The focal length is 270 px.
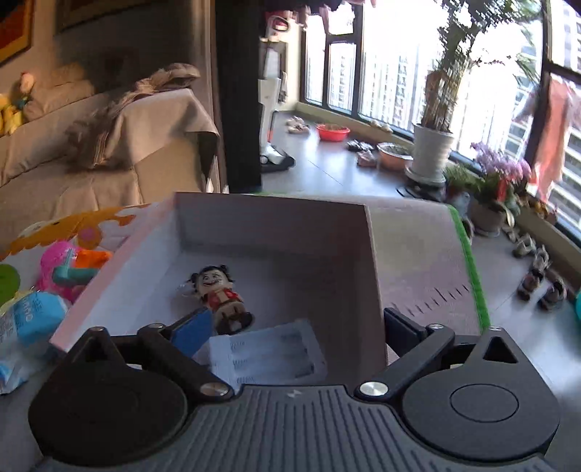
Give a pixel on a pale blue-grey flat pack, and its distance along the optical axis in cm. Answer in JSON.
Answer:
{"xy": [269, 354], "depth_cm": 18.0}

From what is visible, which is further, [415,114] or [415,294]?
[415,114]

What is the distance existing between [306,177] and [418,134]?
834 millimetres

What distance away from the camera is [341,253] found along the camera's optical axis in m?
0.264

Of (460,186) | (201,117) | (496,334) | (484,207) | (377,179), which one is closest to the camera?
(496,334)

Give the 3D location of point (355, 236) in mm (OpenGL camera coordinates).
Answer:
(57, 8, -244)

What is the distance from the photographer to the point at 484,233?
1.268 m

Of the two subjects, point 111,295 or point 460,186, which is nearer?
point 111,295

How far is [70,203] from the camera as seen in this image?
2.207 feet

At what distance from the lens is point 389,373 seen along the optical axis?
6.3 cm

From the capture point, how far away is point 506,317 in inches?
32.98

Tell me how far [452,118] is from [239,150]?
142.4 centimetres

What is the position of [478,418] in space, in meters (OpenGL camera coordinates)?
(0.041, -0.038, -0.040)

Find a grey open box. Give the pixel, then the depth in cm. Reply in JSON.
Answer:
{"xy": [276, 232], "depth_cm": 26.8}

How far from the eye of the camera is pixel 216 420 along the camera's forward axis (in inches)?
1.82

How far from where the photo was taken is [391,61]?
205.2 cm

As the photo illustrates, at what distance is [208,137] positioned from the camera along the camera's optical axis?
2.553 feet

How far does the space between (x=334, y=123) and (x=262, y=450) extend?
10.668 ft

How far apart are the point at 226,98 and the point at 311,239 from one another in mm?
1184
